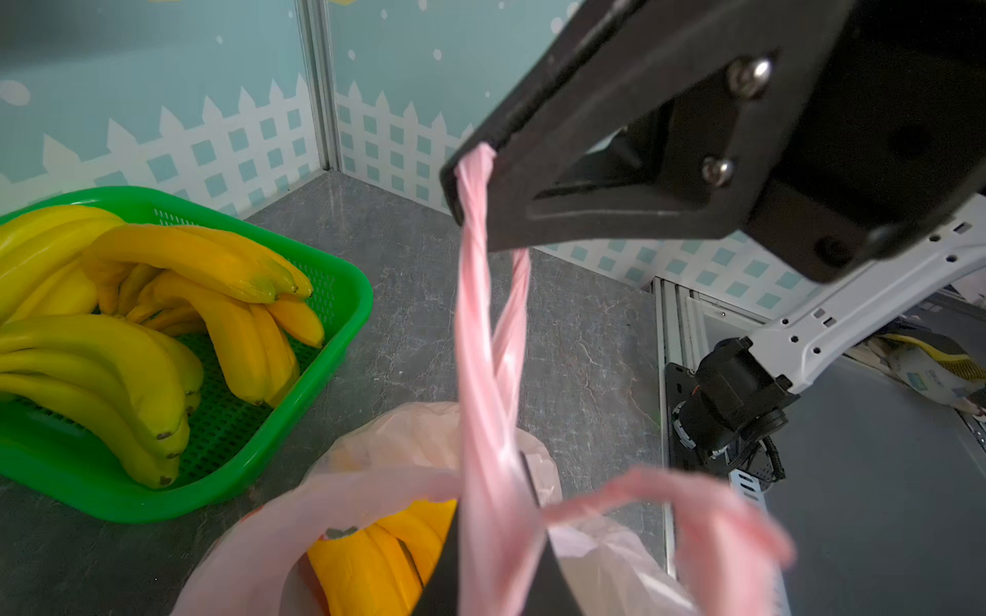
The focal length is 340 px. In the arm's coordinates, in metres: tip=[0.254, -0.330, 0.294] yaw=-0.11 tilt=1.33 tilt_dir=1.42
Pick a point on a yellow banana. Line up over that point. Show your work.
Yellow banana: pixel (162, 247)
Where the gripper would land: (498, 493)
Error right in the image ≈ -0.289 m
Error up in the image ≈ 0.225 m
Image right, in the arm's axes = (cos(yaw), sin(yaw)) = (cos(-0.11), sin(-0.11)) = (0.994, -0.110)
Image up, in the arm's axes = (-sin(yaw), cos(yaw)) = (0.110, 0.994)
Move = error right × image right + error up × image up = -0.289 × (0.994, -0.110) + 0.225 × (0.110, 0.994) = (-0.263, 0.255) m
Goal = tip + move = (0.254, -0.330) + (-0.263, 0.255) = (-0.009, -0.075) m
Distance to move = √((-0.263)² + 0.255²) = 0.366 m
Lined up before the move (within 0.02 m)? 0.366 ≥ 0.02, so no
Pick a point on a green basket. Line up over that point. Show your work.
Green basket: pixel (87, 471)
Where the gripper would land: (498, 493)
Error right in the image ≈ -0.269 m
Error up in the image ≈ 0.072 m
Image right, in the arm's axes = (cos(yaw), sin(yaw)) = (cos(-0.11), sin(-0.11)) = (0.994, -0.110)
Image up, in the arm's axes = (-sin(yaw), cos(yaw)) = (0.110, 0.994)
Move = error right × image right + error up × image up = -0.269 × (0.994, -0.110) + 0.072 × (0.110, 0.994) = (-0.259, 0.101) m
Goal = tip + move = (0.254, -0.330) + (-0.259, 0.101) = (-0.005, -0.229) m
Distance to move = √((-0.259)² + 0.101²) = 0.278 m
Lined up before the move (within 0.02 m)? 0.278 ≥ 0.02, so no
